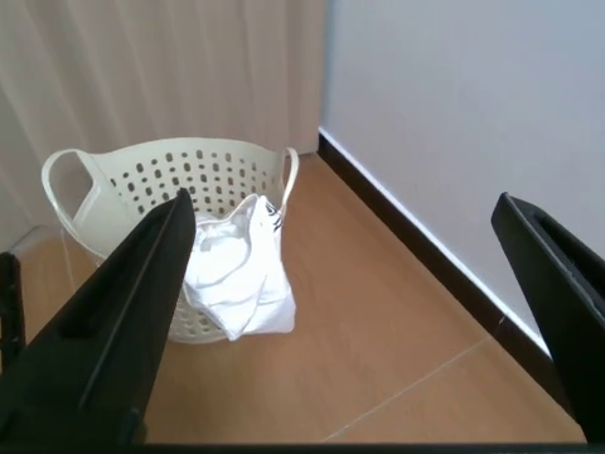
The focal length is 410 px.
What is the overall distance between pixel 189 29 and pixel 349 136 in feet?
1.754

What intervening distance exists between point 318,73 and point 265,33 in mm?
211

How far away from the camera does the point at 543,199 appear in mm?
713

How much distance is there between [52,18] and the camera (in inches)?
32.35

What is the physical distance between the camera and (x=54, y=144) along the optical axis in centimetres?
99.1

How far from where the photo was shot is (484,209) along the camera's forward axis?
84.8 cm

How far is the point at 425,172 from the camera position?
0.987m

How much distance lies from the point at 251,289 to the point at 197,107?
0.660 metres

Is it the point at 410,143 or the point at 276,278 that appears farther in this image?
the point at 410,143

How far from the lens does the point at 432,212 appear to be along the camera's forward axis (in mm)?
1013

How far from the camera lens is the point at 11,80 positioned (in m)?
0.854

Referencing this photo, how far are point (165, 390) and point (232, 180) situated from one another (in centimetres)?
50.0

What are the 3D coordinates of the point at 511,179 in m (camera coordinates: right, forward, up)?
(0.400, 0.767, 0.091)

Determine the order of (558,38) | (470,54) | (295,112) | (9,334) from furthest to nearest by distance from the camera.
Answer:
1. (295,112)
2. (9,334)
3. (470,54)
4. (558,38)

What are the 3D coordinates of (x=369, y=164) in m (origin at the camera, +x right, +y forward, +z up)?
(0.198, 1.199, 0.185)

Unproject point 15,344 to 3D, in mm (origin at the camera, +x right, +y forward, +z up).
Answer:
(-636, 906, -262)

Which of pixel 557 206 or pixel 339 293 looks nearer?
pixel 557 206

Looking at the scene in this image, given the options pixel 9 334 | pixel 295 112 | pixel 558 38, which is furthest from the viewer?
pixel 295 112

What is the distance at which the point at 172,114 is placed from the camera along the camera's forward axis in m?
1.090

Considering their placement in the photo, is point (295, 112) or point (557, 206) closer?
point (557, 206)

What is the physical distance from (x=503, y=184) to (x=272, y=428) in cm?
66.8

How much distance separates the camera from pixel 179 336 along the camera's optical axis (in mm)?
888

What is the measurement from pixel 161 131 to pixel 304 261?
522 mm
